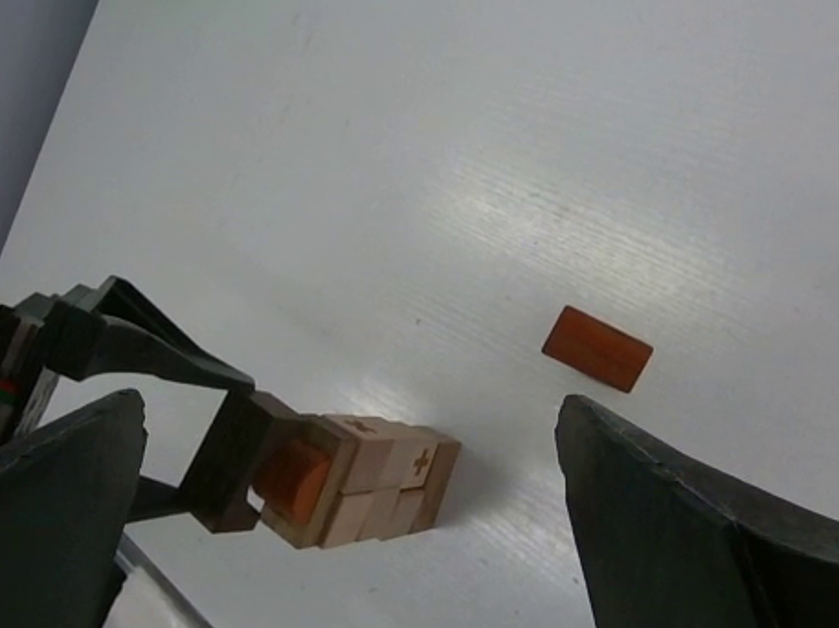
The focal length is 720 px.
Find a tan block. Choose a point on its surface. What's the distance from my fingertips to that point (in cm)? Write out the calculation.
Where the fingertips would meet: pixel (348, 407), depth ≈ 14.9 cm
Tan block: pixel (349, 513), depth ≈ 36.6 cm
Forward = object depth − fingertip depth = 36.6 − 14.9 = 21.7 cm
Right of the fingertips ≈ -0.7 cm
Down from the fingertips ≈ 8.1 cm
Distance = √(forward² + right² + down²) = √(21.7² + (-0.7)² + 8.1²) = 23.2 cm
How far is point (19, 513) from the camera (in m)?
0.098
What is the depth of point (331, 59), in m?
0.552
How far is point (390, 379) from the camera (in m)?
0.488
